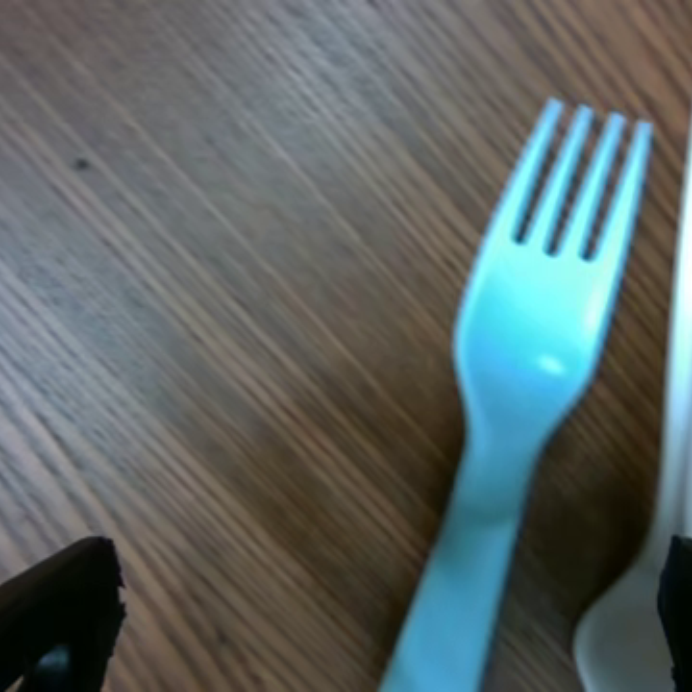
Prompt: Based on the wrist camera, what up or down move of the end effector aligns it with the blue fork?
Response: 3.2 cm up.

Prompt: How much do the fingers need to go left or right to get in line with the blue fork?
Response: 2.8 cm right.

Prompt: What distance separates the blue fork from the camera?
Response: 11.3 cm.

